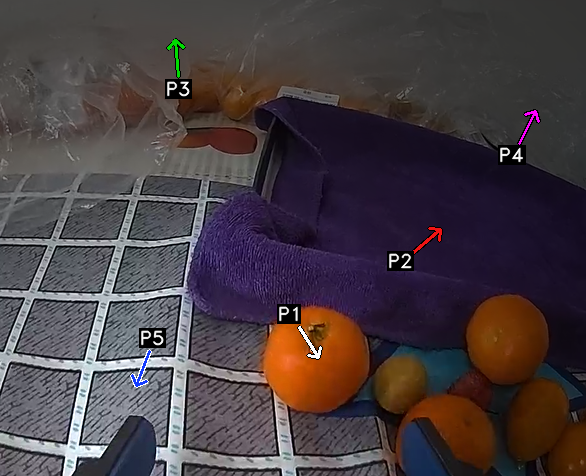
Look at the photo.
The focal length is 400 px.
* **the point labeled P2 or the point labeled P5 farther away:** the point labeled P2
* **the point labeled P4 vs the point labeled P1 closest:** the point labeled P1
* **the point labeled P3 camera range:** 40.5 centimetres
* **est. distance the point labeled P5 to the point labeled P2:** 21.6 centimetres
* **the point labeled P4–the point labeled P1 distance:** 43.0 centimetres
